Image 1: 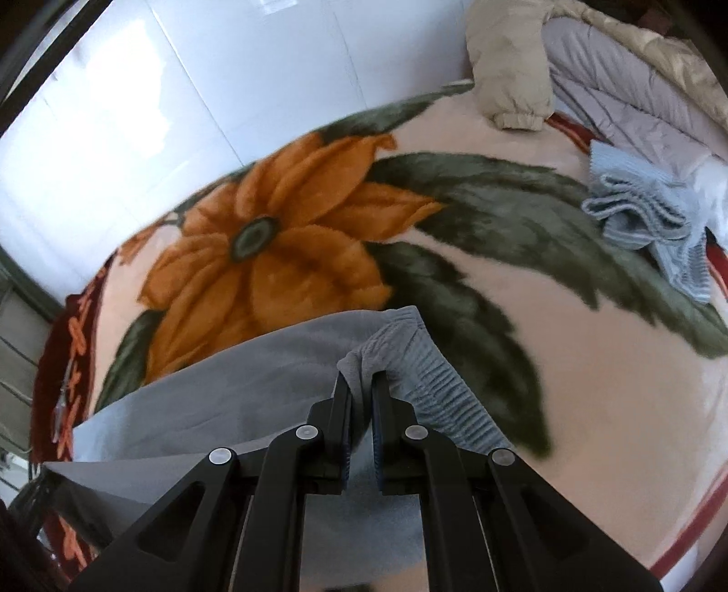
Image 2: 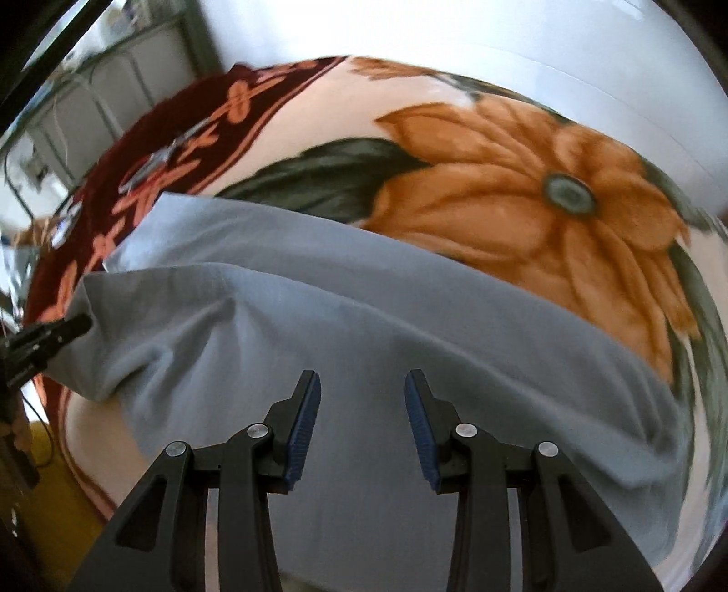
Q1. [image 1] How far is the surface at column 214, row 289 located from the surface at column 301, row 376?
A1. 22.0cm

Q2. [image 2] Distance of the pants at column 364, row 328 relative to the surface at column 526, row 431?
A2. 11.8cm

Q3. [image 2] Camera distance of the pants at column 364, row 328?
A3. 17.3cm

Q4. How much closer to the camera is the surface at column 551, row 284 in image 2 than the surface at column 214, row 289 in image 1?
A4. 14.2cm

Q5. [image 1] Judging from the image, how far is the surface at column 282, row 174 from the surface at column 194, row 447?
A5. 39.8cm

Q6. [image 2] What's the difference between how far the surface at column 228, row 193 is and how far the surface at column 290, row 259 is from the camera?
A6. 7.2cm

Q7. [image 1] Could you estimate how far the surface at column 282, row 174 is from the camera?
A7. 40.2cm

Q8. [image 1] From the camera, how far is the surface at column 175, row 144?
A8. 45.3cm

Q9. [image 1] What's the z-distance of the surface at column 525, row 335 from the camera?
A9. 17.0cm

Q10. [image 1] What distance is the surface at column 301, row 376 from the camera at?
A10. 20.5cm

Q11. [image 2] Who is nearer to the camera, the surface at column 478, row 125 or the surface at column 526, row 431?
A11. the surface at column 526, row 431

